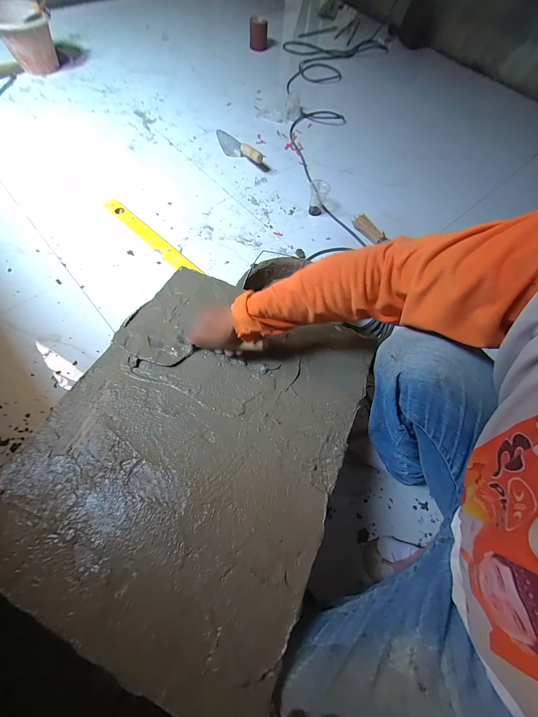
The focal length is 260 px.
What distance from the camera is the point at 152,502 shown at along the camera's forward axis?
0.399m

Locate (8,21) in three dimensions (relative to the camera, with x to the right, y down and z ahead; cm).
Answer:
(-120.2, -156.0, 121.9)

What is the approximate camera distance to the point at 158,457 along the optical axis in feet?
1.403

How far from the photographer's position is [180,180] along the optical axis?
1060mm

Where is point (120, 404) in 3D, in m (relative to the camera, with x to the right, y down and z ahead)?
(-0.264, 0.081, 0.469)

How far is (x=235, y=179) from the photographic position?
3.517ft

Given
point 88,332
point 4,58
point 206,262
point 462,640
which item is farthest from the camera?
point 4,58

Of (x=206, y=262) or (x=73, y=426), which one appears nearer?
(x=73, y=426)

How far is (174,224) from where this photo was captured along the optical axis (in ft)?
3.061

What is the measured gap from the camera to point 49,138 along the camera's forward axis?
1.130 meters

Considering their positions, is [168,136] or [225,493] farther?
[168,136]

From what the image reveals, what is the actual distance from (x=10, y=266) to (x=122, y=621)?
101.2 cm

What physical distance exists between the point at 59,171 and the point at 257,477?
1360 millimetres

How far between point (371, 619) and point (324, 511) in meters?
0.134

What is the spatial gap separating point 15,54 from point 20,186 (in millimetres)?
929

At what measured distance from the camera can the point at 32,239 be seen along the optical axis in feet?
2.874

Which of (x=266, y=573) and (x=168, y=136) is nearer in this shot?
(x=266, y=573)

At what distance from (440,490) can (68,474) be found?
575mm

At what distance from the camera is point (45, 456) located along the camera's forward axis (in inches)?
16.70

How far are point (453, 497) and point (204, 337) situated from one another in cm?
45.0

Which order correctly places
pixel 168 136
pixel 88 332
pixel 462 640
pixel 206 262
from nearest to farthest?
1. pixel 462 640
2. pixel 88 332
3. pixel 206 262
4. pixel 168 136

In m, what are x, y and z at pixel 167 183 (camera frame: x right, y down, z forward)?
(-0.397, -0.686, 1.035)

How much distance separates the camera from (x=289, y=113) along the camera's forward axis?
130.4 centimetres
